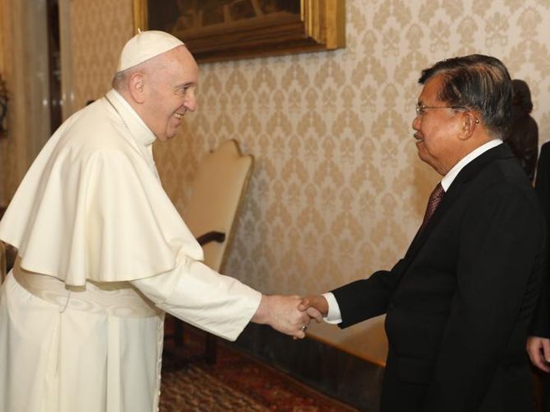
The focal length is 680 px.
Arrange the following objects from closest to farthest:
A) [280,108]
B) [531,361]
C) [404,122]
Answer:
[531,361]
[404,122]
[280,108]

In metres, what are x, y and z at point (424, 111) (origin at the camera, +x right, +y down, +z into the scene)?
(0.49, -0.31, 2.26)

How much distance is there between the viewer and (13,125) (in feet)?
29.3

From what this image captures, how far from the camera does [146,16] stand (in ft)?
19.9

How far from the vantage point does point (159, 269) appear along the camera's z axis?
224cm

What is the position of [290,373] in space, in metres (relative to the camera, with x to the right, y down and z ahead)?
(0.11, 1.17, 4.76)

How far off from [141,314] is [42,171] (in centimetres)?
65

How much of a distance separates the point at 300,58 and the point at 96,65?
3.31m

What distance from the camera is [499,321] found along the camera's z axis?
1.95 meters

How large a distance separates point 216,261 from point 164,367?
33.9 inches

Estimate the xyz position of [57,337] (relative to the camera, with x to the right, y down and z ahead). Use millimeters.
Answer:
(-752, 454, 2357)

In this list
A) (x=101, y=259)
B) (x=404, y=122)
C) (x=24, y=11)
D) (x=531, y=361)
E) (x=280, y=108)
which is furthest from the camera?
(x=24, y=11)

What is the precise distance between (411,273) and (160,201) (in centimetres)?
88

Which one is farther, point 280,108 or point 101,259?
point 280,108

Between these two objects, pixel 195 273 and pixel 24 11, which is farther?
pixel 24 11

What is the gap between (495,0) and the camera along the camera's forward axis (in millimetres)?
3477

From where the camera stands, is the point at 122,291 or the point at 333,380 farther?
the point at 333,380

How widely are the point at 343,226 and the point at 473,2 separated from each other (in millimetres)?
1584

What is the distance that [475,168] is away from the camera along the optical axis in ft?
6.91

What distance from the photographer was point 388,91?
4.03 meters

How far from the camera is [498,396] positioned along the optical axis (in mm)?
2088

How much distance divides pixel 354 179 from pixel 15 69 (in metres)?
6.10

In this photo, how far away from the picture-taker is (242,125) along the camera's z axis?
206 inches
